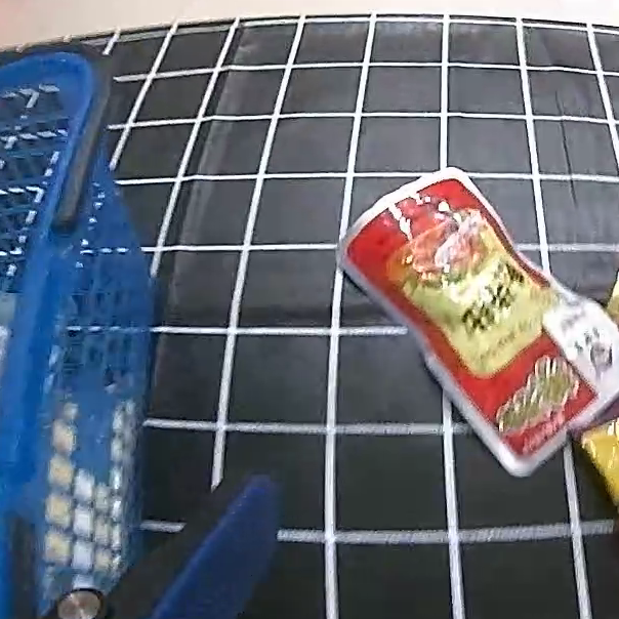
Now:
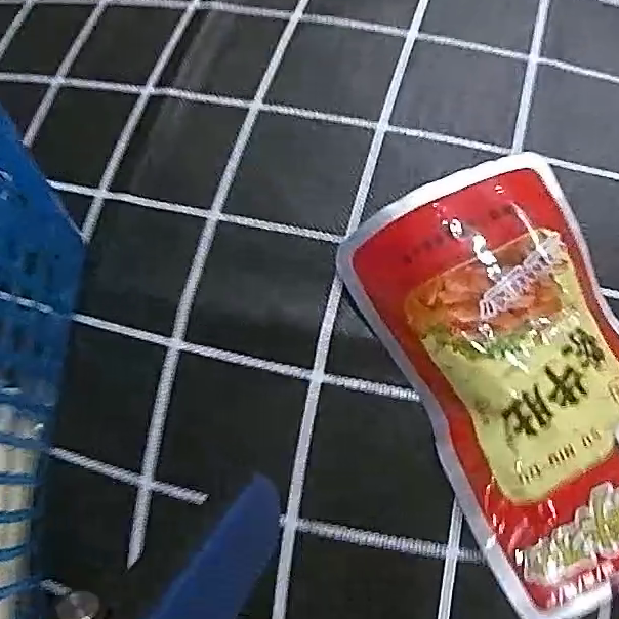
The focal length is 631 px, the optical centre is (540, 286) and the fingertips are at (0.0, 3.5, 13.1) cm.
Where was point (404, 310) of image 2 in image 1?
[385, 273]
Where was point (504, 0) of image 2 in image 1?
[423, 80]
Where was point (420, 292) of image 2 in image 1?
[394, 259]
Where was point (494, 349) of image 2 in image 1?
[448, 280]
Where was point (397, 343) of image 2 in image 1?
[385, 297]
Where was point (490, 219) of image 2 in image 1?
[431, 209]
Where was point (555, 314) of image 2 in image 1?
[485, 255]
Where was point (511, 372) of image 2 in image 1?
[462, 292]
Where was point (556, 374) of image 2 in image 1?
[493, 289]
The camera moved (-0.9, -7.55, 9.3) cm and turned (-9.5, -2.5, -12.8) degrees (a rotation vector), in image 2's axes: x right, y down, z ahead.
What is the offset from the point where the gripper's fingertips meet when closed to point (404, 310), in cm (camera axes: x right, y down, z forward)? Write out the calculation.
Same point in image 1: (385, 273)
Lens distortion: small
Corrected for the turn = (385, 273) rotated by (9.5, 2.5, 12.8) degrees = (429, 137)
Shift in y = 137 - 310 = -173 px
Pixels from centre = 137 - 286 = -149 px
Depth = (focal length * move down - pixels from centre * move ahead) / shift = (631 * (-7.55) - (-149) * 9.3) / (-173) = (-4764.05 - (-1385.7)) / (-173) = -3378.35 / (-173) = 19.5 cm
Right of the camera = (x - centre x) * depth / focal length = (404 - 540) * 19.5 / 631 = -4.2 cm
Down from the camera = (y - centre y) * depth / focal length = (310 - 286) * 19.5 / 631 = 0.7 cm
From the fingertips = (right, down, depth) - fingertips = (-4.2, 0.7, 19.5) - (0.0, 3.5, 13.1) = (-4.2, -2.8, 6.4) cm
Would closing now pinch that exact spot? no
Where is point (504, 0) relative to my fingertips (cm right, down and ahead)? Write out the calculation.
Same point in image 1: (423, 80)
Lens distortion: significant, but it mostly cancels in the depth
Corrected for the turn = (423, 80) rotated by (9.5, 2.5, 12.8) degrees = (507, -61)
Shift in y = -61 - 0 = -61 px
Pixels from centre = -61 - 286 = -347 px
Depth = (focal length * move down - pixels from centre * move ahead) / shift = (631 * (-7.55) - (-347) * 9.3) / (-61) = (-4764.05 - (-3227.1)) / (-61) = -1536.95 / (-61) = 25.2 cm
Right of the camera ≈ -1.6 cm
Down from the camera ≈ -12.3 cm
From the fingertips = (right, down, depth) - fingertips = (-1.6, -12.3, 25.2) - (0.0, 3.5, 13.1) = (-1.6, -15.8, 12.1) cm
Would closing now pinch that exact spot? no
